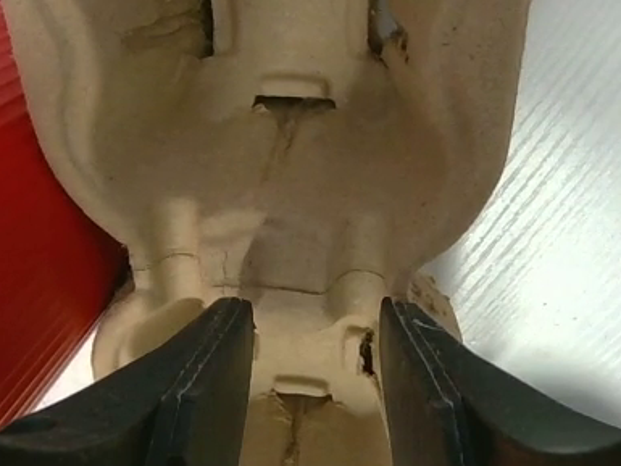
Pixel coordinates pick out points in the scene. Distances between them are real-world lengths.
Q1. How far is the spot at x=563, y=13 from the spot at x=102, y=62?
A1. 122mm

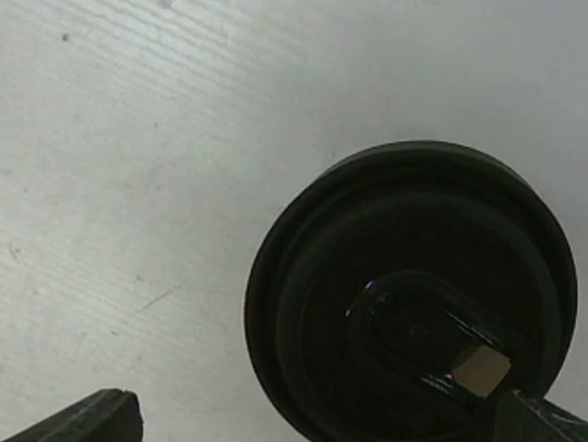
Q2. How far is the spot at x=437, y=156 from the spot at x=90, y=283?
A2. 164mm

